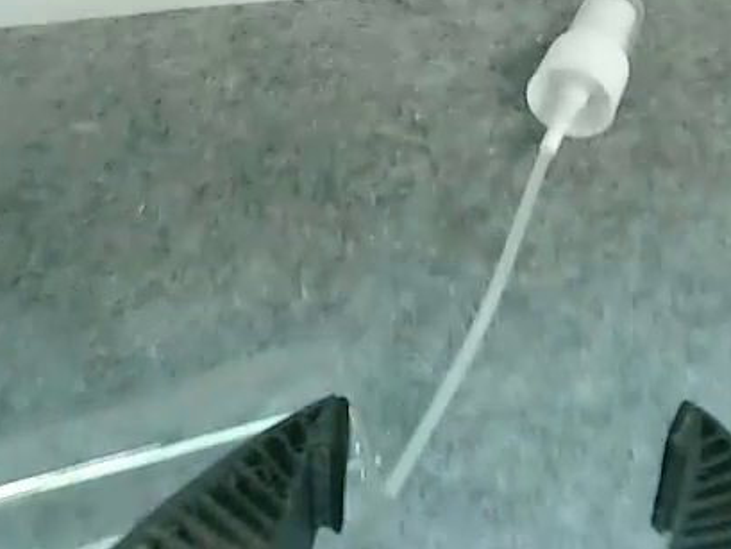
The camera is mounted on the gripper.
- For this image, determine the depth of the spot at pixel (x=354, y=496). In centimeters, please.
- 18.4 cm.
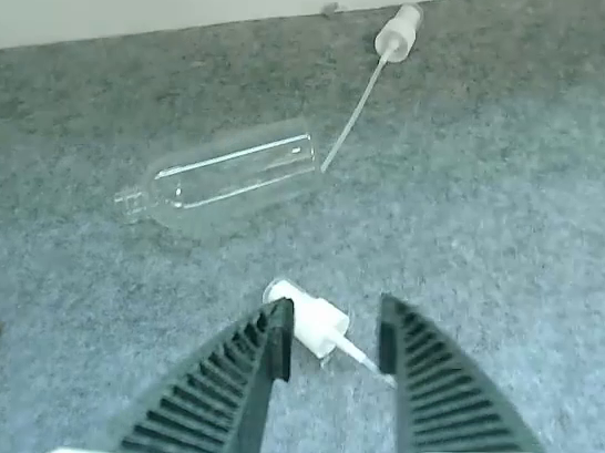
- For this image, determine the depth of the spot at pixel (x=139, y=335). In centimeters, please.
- 26.6 cm.
